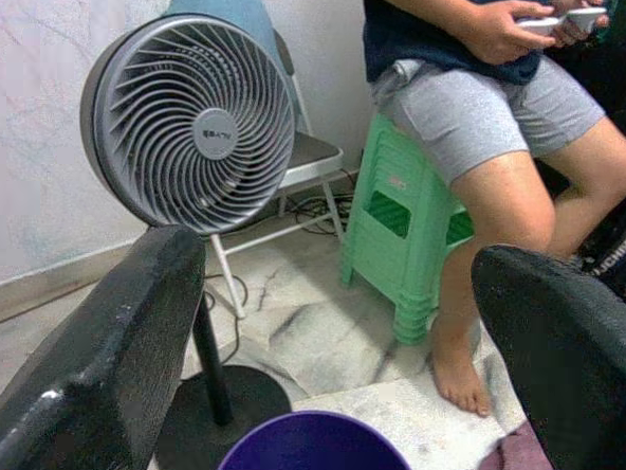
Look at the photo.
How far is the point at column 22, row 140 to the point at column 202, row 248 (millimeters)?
1227
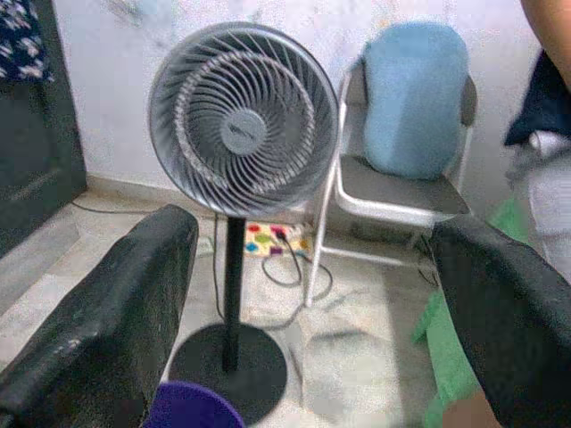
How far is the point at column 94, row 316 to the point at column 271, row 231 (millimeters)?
1346
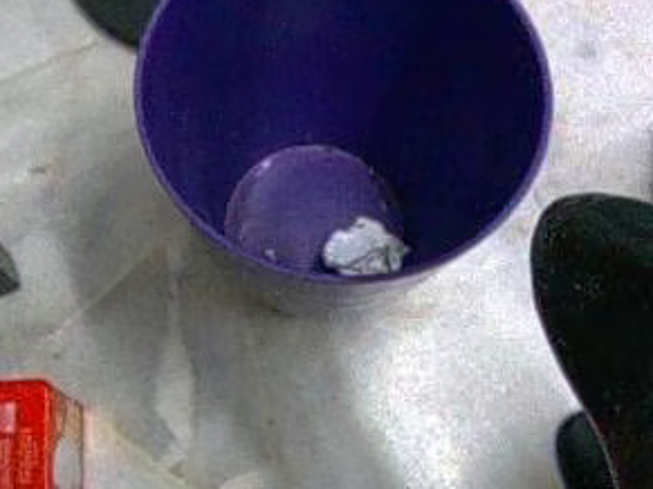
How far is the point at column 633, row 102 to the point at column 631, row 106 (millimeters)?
6
